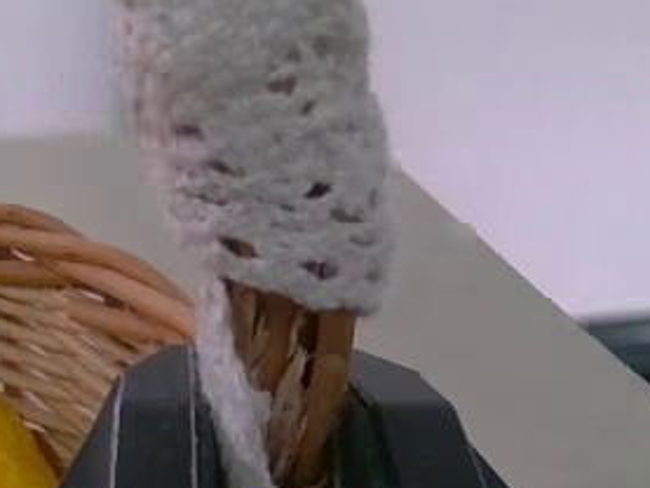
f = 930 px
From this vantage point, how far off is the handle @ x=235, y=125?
0.066 meters.

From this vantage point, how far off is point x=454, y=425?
0.077 meters.

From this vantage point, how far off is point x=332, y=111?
0.068 meters.

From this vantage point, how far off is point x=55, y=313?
0.202 meters.

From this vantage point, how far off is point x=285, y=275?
0.066 meters.

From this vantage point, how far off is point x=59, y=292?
0.203 meters.

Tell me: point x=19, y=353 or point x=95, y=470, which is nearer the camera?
Point x=95, y=470.

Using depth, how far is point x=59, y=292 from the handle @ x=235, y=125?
0.149 meters.

